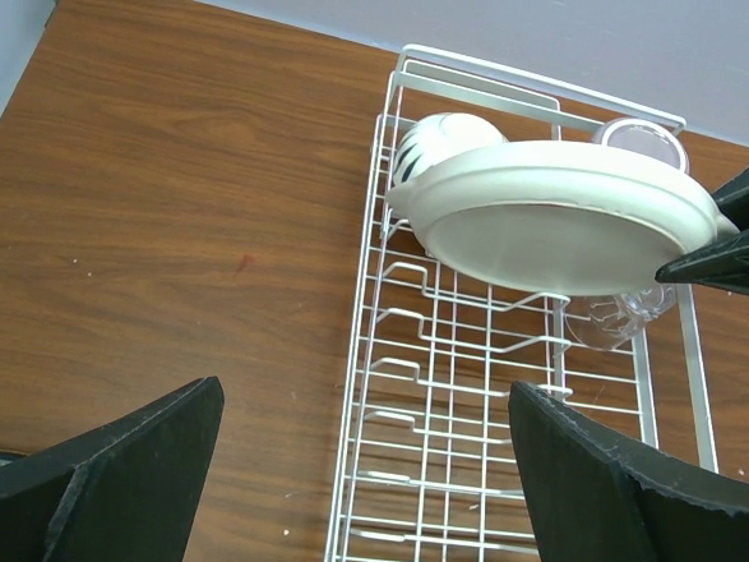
Where does the dish rack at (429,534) sit, left or right, with respect to the gripper?
(A) right
(B) left
A
What depth does the camera see the dish rack at?
(A) 0.727 m
(B) 0.390 m
B
